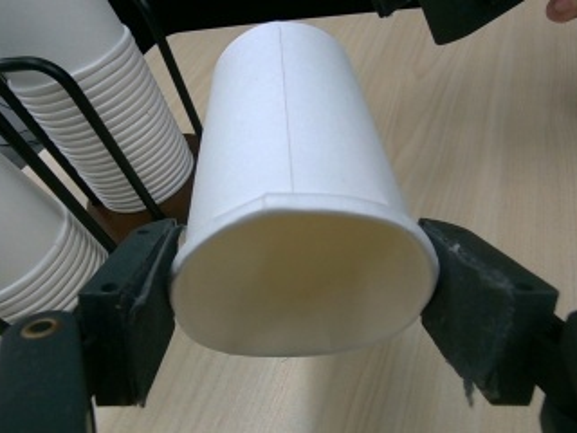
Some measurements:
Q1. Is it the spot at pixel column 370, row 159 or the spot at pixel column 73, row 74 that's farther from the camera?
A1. The spot at pixel column 73, row 74.

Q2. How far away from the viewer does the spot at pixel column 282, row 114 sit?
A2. Around 3.3 in.

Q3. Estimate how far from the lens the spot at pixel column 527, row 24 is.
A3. Around 13.4 in.

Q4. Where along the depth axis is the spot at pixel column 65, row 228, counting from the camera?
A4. Around 7.8 in.

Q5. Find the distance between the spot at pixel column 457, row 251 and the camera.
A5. Around 3.1 in.

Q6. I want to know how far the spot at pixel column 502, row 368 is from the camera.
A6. Around 2.7 in.

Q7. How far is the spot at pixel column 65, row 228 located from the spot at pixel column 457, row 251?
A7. Around 7.6 in.

